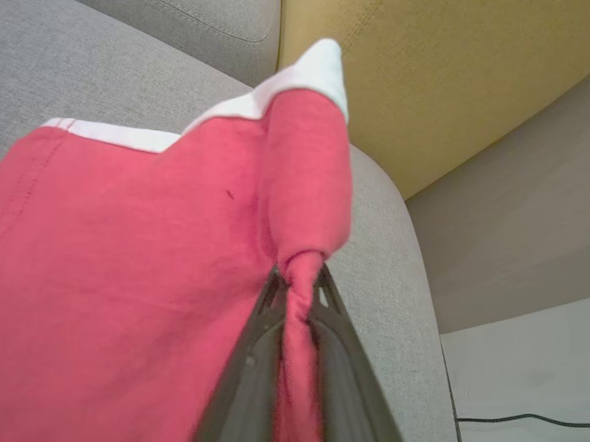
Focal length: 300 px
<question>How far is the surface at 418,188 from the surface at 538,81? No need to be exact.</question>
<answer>21cm</answer>
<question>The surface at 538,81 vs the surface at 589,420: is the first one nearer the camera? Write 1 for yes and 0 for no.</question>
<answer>1</answer>
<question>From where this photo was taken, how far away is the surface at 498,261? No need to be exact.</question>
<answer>41cm</answer>
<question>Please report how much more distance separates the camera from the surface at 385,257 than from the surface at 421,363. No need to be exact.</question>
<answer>5cm</answer>
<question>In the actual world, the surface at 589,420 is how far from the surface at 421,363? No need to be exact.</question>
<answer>50cm</answer>
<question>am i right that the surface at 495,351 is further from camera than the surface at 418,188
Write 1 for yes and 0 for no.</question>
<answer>1</answer>
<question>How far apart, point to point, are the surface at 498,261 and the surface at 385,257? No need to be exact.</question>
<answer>24cm</answer>
